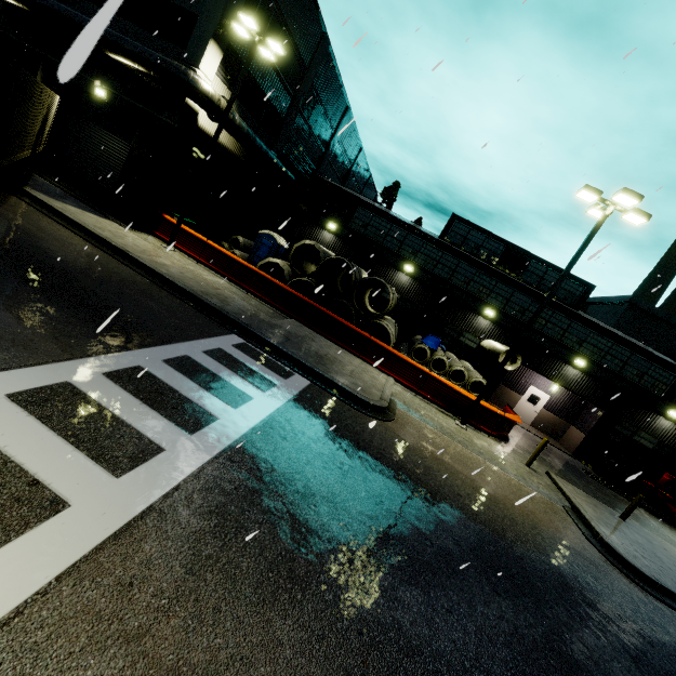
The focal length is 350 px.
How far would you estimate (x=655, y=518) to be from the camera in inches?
703

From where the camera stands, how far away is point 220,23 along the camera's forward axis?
48.5ft

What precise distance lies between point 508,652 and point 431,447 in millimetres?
5974

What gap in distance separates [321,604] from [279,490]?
170 centimetres

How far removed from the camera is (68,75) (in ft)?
1.44

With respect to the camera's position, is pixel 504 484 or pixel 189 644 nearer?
pixel 189 644

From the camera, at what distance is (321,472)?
6.39 meters

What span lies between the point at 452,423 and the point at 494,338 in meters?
10.7

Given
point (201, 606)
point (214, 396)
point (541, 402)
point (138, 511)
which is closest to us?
point (201, 606)

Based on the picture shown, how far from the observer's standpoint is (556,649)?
5303 millimetres

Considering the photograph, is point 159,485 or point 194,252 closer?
point 159,485

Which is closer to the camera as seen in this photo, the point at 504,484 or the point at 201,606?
the point at 201,606

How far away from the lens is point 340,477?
6.54 m

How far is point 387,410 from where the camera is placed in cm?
1148

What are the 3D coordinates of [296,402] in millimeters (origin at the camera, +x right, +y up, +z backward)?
(-1019, -1621, -8556)

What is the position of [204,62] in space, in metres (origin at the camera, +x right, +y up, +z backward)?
(-5.79, 11.97, -15.12)

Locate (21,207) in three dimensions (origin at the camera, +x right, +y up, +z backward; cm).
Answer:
(-1040, 428, -1132)

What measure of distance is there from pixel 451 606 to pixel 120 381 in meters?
6.21

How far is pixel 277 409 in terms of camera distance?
773 cm

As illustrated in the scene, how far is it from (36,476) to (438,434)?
36.5 feet

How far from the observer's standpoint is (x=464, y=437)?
1313cm

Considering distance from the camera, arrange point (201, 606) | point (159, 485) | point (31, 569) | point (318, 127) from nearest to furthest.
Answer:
point (31, 569) < point (201, 606) < point (159, 485) < point (318, 127)

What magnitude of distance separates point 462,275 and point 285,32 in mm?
17014
